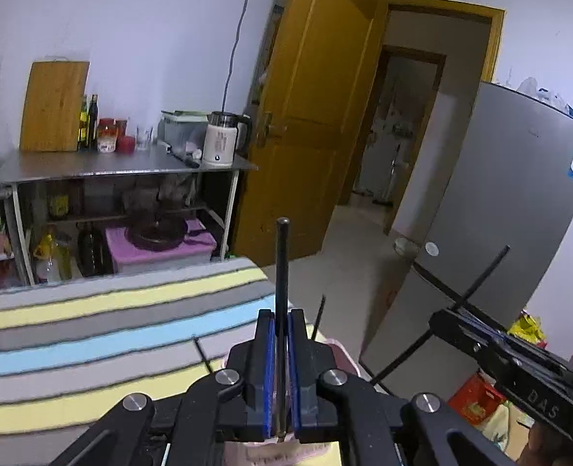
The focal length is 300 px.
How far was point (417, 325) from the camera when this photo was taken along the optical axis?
1.12 metres

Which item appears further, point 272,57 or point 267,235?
point 267,235

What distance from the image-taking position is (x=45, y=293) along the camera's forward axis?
0.42 meters

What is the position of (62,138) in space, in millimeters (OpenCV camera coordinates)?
(-1039, -451, 1057)

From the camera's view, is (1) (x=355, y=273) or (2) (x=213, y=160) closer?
(2) (x=213, y=160)

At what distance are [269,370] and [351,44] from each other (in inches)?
74.01

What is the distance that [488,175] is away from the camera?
845 millimetres

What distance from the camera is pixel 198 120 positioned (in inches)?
51.50

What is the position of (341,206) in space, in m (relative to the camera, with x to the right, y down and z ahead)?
(0.644, -0.310, 3.479)

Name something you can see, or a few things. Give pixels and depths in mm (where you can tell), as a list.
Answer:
- grey fridge [506, 215]: 810 mm
- yellow door [315, 119]: 1644 mm
- striped tablecloth [43, 338]: 343 mm
- pink utensil holder [337, 349]
- metal shelf [116, 165]: 1056 mm
- black chopstick [283, 260]

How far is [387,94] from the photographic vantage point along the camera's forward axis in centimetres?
327.5

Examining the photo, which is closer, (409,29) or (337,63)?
(337,63)

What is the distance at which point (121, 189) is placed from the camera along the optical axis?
1.36m

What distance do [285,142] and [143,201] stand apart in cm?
81.8

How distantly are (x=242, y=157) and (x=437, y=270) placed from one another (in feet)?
3.47

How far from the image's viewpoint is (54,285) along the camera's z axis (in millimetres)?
452

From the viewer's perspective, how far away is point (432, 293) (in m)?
1.06

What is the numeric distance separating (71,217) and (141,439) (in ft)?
5.00
